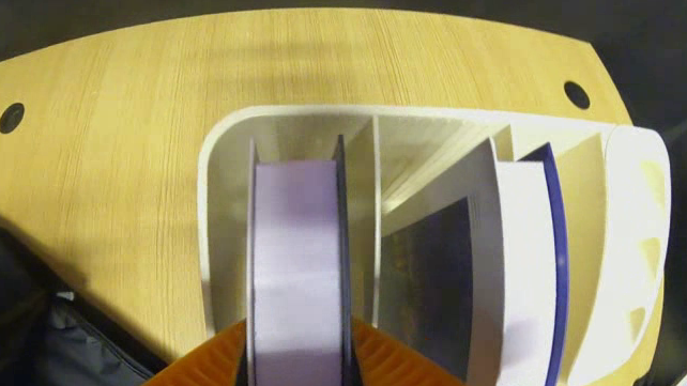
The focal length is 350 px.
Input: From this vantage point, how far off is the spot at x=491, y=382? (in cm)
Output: Approx. 9.8 cm
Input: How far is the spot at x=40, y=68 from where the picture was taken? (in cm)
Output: Approx. 33.6 cm
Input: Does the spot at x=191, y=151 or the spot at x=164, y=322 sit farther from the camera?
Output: The spot at x=191, y=151
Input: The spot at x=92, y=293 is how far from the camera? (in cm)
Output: Approx. 27.5 cm
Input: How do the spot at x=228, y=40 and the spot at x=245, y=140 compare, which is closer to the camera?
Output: The spot at x=245, y=140
